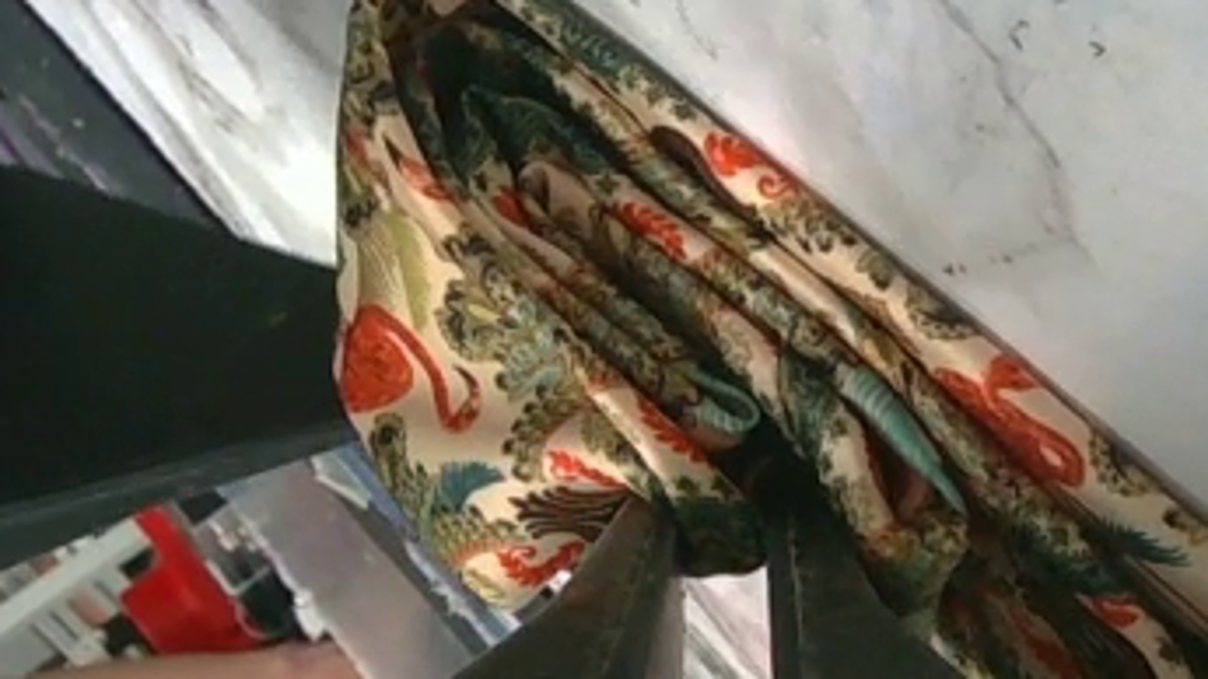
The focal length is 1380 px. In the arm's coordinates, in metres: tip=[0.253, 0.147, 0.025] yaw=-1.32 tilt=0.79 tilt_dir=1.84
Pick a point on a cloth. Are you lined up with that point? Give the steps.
Cloth: at (607, 309)
Going straight down, the gripper lands at: (826, 441)
Gap right in the image ≈ -0.016 m
Gap up in the image ≈ 0.024 m
Image right, in the arm's axes = (cos(yaw), sin(yaw)) = (cos(-1.32), sin(-1.32)) = (0.248, -0.969)
Image up, in the arm's axes = (-sin(yaw), cos(yaw)) = (0.969, 0.248)
Move = gap right · image right + gap up · image up = -0.016 · (0.248, -0.969) + 0.024 · (0.969, 0.248) = (0.019, 0.021) m
Goal = tip + move = (0.253, 0.147) + (0.019, 0.021) = (0.272, 0.168) m
Distance to move = √(0.019² + 0.021²) = 0.028 m
Lined up (within 0.02 m)? 0.028 ≥ 0.02, so no
